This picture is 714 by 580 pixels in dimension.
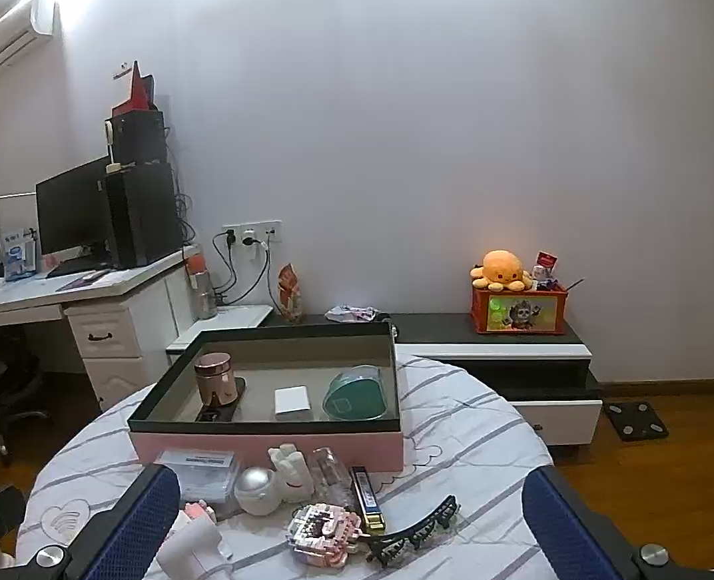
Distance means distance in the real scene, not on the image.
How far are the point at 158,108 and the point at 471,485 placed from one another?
1781 millimetres

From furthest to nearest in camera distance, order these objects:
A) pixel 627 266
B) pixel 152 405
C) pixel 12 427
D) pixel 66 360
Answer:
pixel 66 360, pixel 12 427, pixel 627 266, pixel 152 405

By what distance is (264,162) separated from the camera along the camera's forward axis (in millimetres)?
1529

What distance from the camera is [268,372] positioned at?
0.559m

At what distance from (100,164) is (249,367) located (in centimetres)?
140.9

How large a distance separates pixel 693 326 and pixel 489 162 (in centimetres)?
125.1

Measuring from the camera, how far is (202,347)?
0.577 metres

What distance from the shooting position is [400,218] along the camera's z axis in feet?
5.040

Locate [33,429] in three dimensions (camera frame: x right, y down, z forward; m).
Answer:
(-1.686, 0.646, 1.552)

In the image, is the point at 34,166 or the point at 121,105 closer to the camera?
the point at 121,105

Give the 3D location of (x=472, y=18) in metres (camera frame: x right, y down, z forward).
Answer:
(0.432, -1.050, 1.268)

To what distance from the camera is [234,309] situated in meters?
1.670

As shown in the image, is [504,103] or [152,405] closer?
[152,405]

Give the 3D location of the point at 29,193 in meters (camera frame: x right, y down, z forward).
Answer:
(-1.741, -0.607, 1.660)

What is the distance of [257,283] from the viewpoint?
1677 mm

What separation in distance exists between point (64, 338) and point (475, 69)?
2.428 metres

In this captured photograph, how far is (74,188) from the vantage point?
4.824 feet

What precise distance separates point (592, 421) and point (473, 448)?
111.9 cm

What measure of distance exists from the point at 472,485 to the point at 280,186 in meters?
1.411

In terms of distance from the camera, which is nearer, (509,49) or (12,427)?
(509,49)

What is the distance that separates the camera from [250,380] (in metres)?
0.544

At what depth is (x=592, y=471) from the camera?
1.174 m

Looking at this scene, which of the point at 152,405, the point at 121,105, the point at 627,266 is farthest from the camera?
the point at 627,266
